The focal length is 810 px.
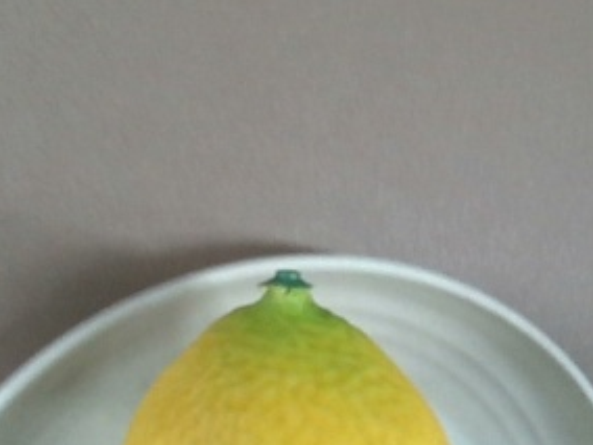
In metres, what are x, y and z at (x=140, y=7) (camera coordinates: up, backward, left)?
(0.050, -0.195, 0.036)

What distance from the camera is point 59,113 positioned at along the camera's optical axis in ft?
0.62

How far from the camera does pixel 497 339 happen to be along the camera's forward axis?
0.20 m

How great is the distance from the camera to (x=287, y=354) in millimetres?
129

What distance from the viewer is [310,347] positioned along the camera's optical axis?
0.13 meters

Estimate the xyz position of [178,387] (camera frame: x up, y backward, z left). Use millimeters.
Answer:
(-27, -130, 19)

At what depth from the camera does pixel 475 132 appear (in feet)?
0.72

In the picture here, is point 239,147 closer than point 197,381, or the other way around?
point 197,381

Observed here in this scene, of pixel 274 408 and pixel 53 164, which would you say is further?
pixel 53 164

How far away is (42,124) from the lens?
0.19 metres

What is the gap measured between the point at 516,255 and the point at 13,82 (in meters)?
0.14

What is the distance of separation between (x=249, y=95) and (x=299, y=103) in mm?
13

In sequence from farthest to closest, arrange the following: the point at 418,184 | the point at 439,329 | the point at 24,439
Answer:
the point at 418,184 > the point at 439,329 > the point at 24,439

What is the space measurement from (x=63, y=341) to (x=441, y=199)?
10.5 centimetres

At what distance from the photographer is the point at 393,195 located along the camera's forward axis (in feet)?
0.70

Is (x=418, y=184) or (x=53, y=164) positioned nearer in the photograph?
(x=53, y=164)

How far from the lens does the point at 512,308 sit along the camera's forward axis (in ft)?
0.73

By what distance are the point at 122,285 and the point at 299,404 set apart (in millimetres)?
85

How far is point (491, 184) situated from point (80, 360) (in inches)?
4.61

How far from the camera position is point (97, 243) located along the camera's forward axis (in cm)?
19.4

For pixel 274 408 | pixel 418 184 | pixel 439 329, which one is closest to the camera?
pixel 274 408

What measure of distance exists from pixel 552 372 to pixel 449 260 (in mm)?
40

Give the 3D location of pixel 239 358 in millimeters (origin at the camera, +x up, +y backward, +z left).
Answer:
(-22, -129, 9)
